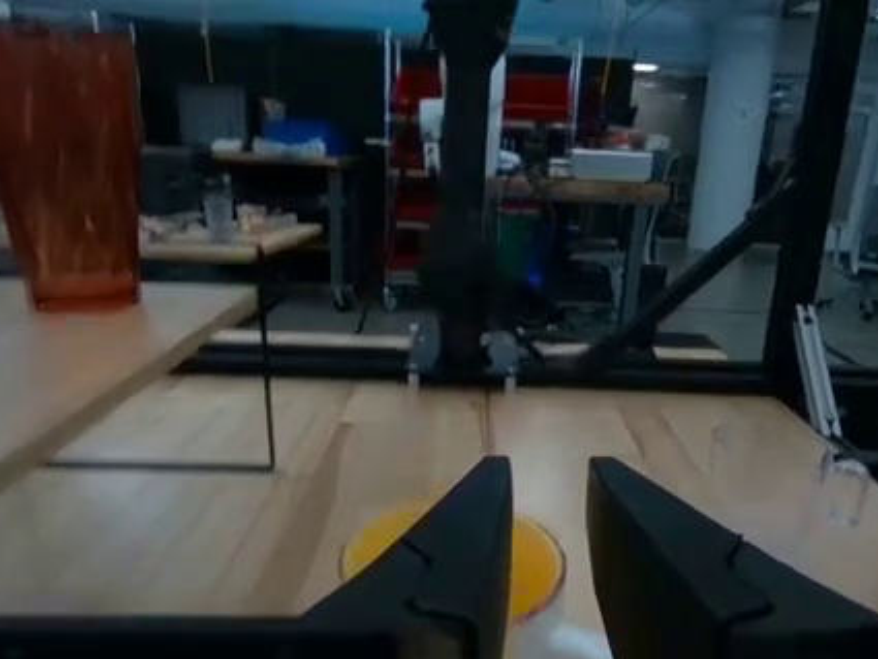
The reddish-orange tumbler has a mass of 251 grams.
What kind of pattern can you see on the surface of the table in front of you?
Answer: Wood grain
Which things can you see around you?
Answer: I can see a reddish-orange tumbler, a raised wooden shelf, a yellow round object, a wooden table, a black frame, and background workbenches with red bins.
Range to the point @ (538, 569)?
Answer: Approx. 26.5 cm.
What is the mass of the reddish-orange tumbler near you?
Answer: 251 grams
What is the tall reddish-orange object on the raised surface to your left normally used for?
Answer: Holding drinks
